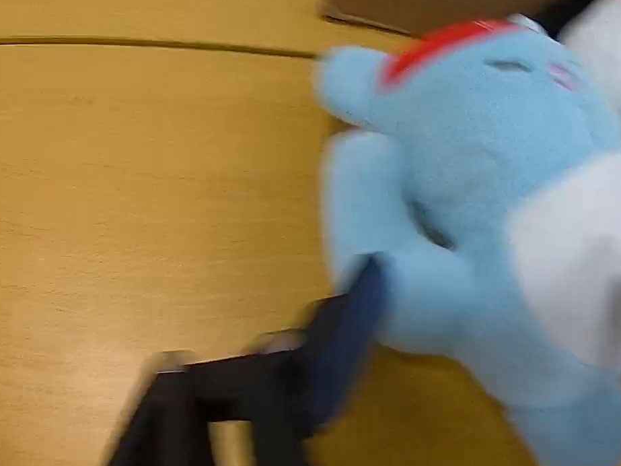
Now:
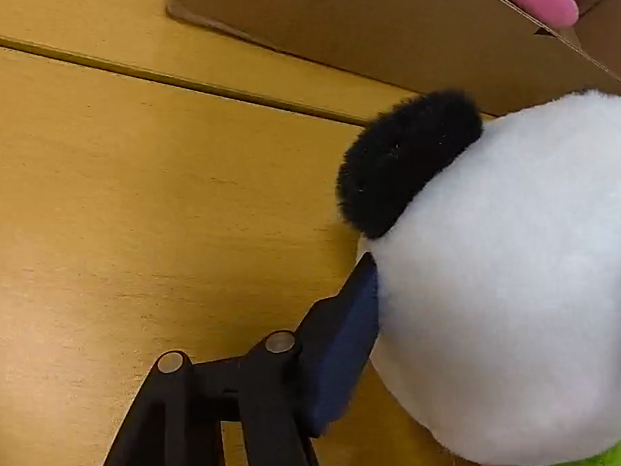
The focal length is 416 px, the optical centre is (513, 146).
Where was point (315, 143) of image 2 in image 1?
hidden
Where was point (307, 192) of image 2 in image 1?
hidden
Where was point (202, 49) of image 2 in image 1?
[357, 33]
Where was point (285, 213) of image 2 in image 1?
hidden
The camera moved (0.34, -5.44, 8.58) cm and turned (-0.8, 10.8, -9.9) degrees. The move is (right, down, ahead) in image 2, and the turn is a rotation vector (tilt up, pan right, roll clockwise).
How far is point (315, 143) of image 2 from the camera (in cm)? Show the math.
In image 1: hidden, so can't triangulate
Estimated depth ≈ 17.3 cm
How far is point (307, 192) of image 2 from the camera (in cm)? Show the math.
In image 1: hidden, so can't triangulate
Estimated depth ≈ 16.0 cm
